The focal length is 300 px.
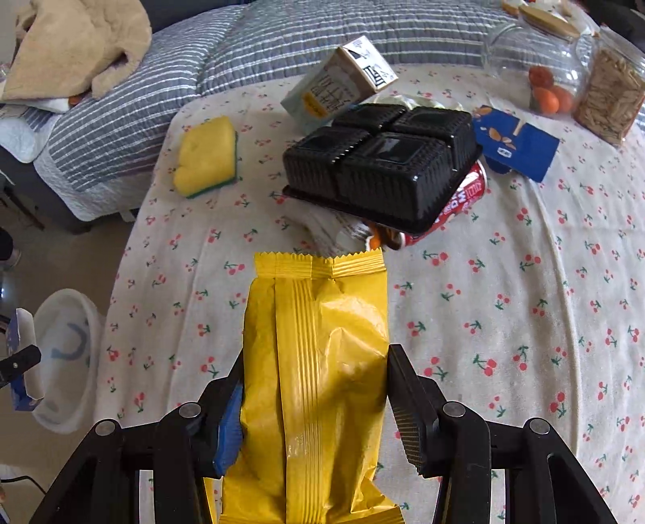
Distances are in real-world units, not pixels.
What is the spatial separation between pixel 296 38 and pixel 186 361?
1.484 ft

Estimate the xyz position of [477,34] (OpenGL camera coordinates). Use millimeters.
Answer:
(229, 356, -300)

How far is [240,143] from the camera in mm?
314

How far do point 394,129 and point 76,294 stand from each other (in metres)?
0.396

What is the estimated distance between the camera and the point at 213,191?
28.6cm

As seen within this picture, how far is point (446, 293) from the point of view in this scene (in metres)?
0.203

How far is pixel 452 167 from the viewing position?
17.2 centimetres

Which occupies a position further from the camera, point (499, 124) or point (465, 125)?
point (499, 124)

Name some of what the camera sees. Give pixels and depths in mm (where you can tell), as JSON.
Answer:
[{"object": "red can", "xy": [456, 206]}, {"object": "tan fluffy cloth", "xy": [77, 44]}, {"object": "yellow snack bag", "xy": [319, 363], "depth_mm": 80}, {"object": "milk carton", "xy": [339, 89], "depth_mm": 214}, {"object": "black plastic tray", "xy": [383, 173], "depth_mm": 149}, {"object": "yellow sponge", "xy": [208, 155], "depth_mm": 268}]

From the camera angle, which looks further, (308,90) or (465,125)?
(308,90)

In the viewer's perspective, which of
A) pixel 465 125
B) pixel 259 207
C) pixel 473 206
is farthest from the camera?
pixel 259 207

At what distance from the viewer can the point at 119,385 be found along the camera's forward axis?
216 mm

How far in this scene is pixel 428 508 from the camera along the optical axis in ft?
0.454

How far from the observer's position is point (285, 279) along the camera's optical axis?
0.284ft

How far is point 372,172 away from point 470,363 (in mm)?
137

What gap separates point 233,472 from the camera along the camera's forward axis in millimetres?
74

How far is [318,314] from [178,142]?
0.379 metres

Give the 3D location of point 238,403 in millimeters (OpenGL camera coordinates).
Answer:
(-23, -36, -75)
